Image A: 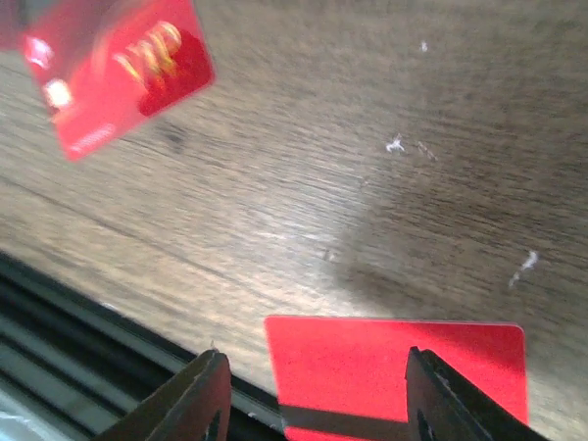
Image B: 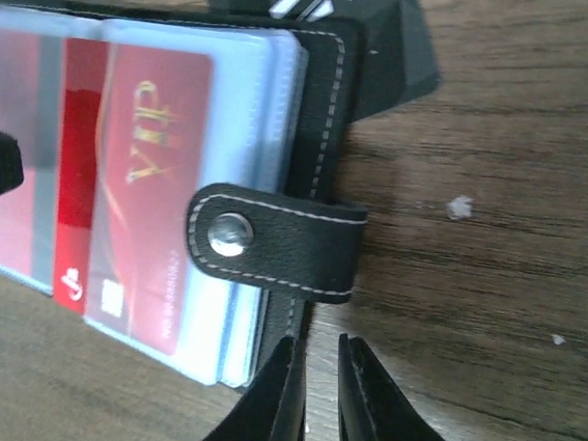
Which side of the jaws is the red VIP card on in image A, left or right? Left
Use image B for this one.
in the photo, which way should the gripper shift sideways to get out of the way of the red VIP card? Right
